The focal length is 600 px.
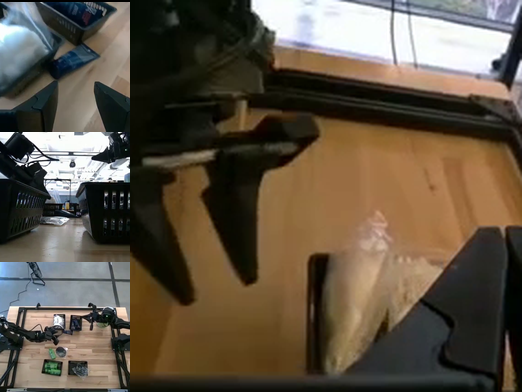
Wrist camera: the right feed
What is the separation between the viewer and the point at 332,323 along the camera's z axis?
0.353 meters

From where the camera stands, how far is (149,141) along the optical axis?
351mm

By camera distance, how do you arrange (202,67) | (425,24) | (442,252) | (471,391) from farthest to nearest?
(425,24) > (442,252) > (202,67) > (471,391)

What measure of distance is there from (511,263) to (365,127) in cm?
59.9

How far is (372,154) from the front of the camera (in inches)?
24.90

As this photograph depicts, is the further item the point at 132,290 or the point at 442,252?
the point at 442,252

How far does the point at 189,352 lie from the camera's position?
405mm

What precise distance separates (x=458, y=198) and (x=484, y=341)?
535mm

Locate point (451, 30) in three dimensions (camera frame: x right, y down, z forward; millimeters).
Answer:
(770, -1023, 3550)

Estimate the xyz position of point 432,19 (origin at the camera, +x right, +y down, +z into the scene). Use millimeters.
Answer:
(667, -1107, 3617)

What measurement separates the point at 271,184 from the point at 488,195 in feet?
0.708

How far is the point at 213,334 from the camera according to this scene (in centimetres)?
41.9

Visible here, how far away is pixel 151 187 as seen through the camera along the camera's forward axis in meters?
0.339

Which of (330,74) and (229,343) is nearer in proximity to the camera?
(229,343)

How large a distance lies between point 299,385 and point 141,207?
0.312m

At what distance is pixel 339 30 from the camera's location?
10.596 feet

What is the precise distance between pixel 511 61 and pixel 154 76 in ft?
8.235

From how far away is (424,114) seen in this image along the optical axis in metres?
0.695

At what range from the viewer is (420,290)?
36.8 cm

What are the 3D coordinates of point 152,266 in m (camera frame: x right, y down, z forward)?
(-0.088, 0.036, 0.344)

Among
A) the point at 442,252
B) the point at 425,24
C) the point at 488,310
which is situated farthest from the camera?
the point at 425,24

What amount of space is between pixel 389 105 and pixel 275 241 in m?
0.268
